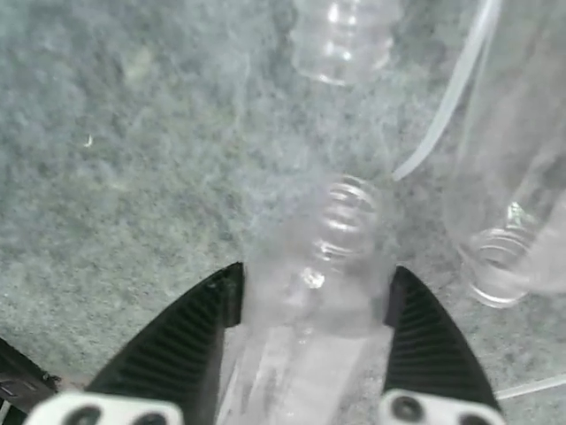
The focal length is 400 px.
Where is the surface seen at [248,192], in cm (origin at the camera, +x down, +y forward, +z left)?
(-0.6, 12.4, 1.3)

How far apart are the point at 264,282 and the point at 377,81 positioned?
0.070m

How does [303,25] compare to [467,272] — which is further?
[467,272]

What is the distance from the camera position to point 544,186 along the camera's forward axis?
4.56 inches

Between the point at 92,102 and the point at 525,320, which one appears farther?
the point at 525,320

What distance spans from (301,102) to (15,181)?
0.314ft

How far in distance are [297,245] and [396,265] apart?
3.5cm

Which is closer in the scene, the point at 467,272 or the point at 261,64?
the point at 261,64

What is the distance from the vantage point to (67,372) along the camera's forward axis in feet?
0.628

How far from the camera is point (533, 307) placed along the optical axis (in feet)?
0.473

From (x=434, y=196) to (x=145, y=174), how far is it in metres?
0.088

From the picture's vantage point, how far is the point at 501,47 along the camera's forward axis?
95 mm

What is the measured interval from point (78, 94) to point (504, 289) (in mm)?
149

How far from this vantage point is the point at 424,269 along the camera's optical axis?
5.44 inches

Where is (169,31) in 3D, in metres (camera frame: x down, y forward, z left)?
(-0.045, 0.099, 0.030)

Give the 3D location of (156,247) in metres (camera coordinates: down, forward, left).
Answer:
(0.012, 0.140, 0.047)

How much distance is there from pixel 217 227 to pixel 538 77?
100mm

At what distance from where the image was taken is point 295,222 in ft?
0.423

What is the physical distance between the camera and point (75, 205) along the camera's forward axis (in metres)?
0.132

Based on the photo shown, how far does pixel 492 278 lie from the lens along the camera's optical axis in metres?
0.138

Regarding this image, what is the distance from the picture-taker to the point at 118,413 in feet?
0.233
